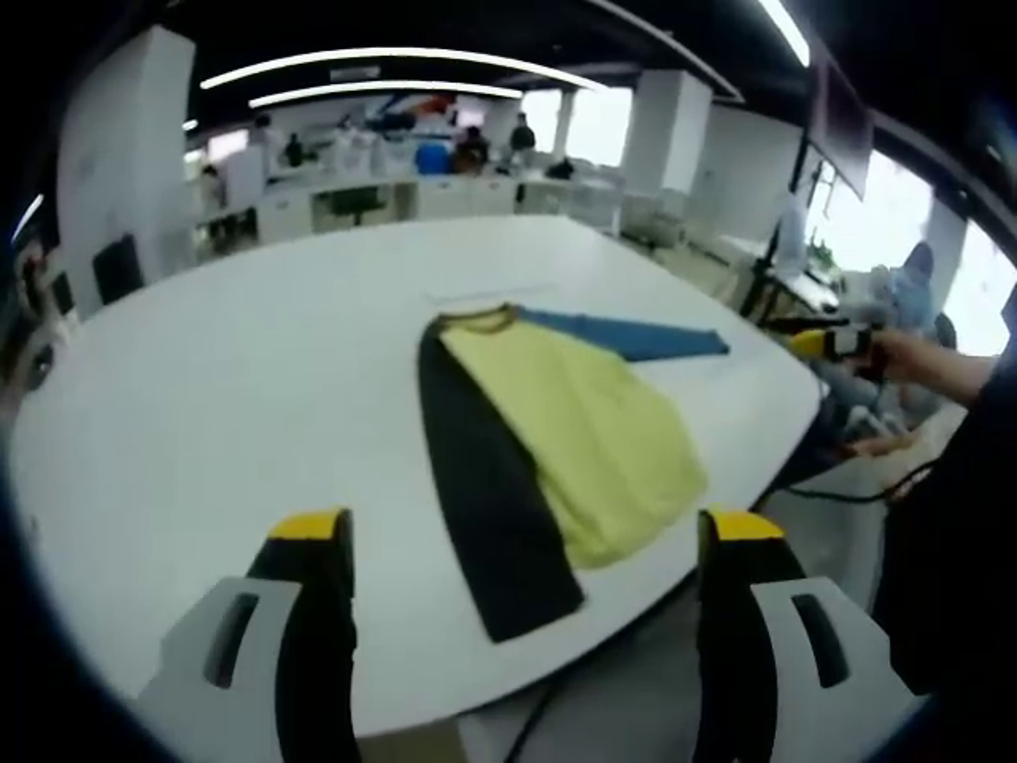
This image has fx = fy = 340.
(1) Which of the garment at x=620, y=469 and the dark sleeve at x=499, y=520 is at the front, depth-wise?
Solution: The dark sleeve is the nearer one.
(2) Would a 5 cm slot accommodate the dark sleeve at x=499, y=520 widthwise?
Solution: no
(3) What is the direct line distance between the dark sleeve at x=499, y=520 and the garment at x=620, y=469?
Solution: 5.8 in or so.
